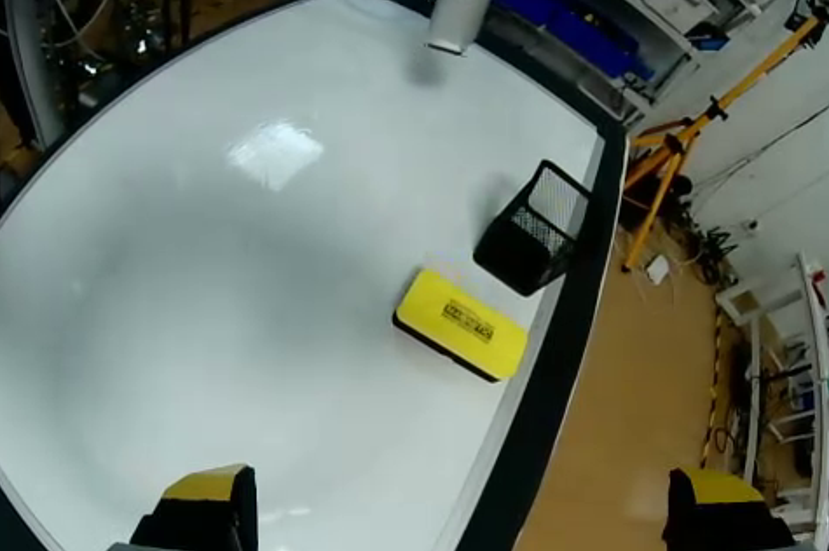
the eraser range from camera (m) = 0.295
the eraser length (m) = 0.111
